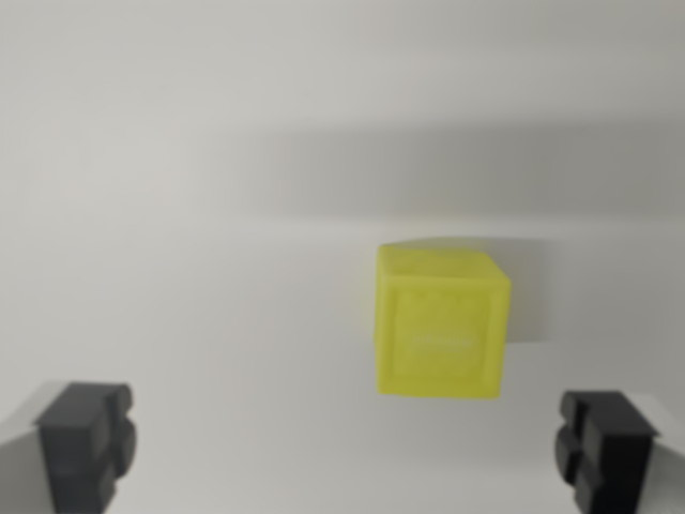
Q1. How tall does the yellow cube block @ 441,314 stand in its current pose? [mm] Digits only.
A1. 51

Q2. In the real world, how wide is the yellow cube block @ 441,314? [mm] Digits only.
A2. 54

